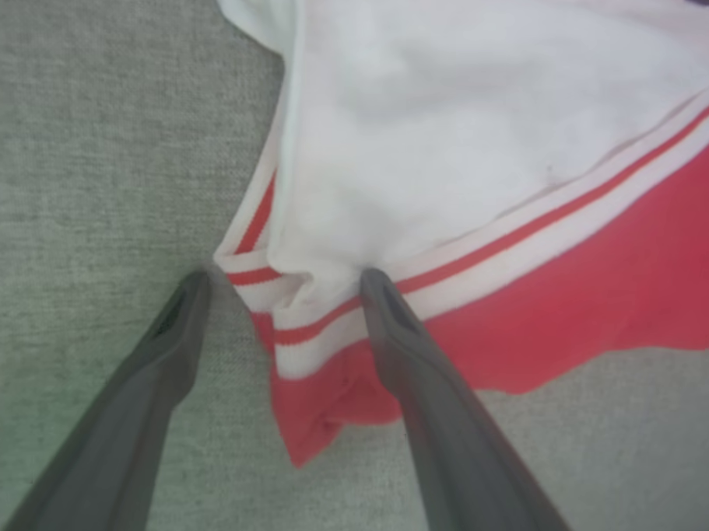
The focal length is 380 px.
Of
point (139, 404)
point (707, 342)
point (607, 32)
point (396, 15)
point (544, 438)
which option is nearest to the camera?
point (139, 404)

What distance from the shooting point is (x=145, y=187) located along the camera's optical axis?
83 mm

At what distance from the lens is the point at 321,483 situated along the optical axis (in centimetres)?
11.6

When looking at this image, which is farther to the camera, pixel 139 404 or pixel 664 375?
pixel 664 375

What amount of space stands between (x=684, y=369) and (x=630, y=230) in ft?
0.25

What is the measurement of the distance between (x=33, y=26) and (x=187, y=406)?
0.311 ft

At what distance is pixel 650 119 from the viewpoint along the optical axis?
129 mm

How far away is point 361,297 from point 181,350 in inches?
1.87

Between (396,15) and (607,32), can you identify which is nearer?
(396,15)

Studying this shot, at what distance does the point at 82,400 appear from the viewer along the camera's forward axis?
85 mm

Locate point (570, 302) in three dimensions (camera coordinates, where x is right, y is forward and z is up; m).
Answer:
(0.070, 0.134, -0.012)

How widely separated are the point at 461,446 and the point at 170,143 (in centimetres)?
8.5

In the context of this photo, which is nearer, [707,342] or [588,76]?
[588,76]

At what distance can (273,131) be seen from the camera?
0.09 meters

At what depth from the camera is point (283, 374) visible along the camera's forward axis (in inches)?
3.96

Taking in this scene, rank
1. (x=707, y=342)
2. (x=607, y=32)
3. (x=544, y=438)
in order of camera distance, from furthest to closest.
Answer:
(x=707, y=342) > (x=544, y=438) > (x=607, y=32)

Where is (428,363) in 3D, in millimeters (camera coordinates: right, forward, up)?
(14, 77, -19)

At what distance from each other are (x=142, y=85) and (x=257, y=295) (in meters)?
0.06

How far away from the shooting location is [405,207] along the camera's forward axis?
10.5 cm

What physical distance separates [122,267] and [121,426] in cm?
3.9

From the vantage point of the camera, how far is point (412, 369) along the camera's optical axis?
0.253 feet

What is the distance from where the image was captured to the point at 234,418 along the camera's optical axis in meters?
0.10

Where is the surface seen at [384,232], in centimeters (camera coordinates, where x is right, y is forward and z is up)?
(0.8, 10.6, 0.9)
